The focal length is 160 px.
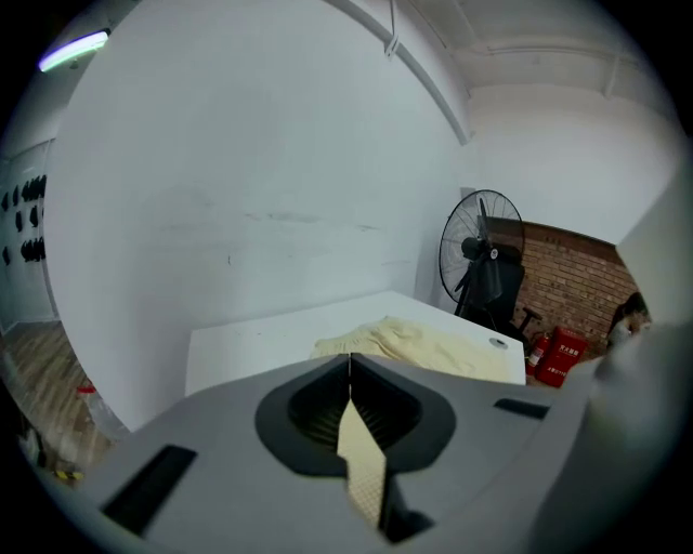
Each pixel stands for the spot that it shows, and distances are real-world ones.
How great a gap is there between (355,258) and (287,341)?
1.246 feet

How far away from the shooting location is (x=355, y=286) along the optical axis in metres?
0.644

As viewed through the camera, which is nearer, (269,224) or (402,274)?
(269,224)

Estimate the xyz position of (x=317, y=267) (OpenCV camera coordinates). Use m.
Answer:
(-0.092, -0.027, 0.514)

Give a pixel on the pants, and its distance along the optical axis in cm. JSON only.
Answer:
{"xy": [433, 347], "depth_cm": 34.5}

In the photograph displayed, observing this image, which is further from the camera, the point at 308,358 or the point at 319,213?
the point at 319,213

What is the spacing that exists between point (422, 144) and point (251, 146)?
0.908 m

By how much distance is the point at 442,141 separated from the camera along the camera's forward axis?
883mm

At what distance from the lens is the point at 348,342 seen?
35.7 cm

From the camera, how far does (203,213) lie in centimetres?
28.4

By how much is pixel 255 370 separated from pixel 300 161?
516 millimetres

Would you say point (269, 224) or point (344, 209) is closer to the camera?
point (269, 224)

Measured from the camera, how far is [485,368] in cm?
27.8

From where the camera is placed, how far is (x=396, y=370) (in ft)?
0.264

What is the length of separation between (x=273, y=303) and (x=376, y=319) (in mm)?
314

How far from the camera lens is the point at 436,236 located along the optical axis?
1052mm

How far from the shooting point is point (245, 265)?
375 mm

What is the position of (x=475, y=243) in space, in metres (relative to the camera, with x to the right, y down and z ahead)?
(0.814, -0.204, 0.860)
